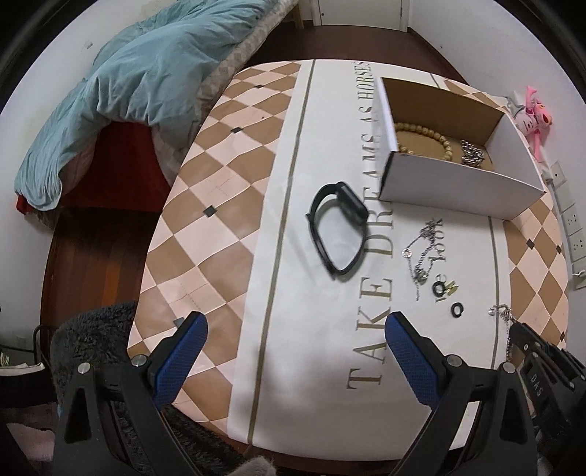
measured depth of pixel (226,121) (centimetres) = 27.4
lens-to-pixel (306,73) distance (centimetres) = 29.4
pixel (169,349) z-depth (centimetres) = 7.5
camera depth of pixel (383,386) (centimetres) = 15.0
pixel (368,398) depth value (centimetres) = 14.9
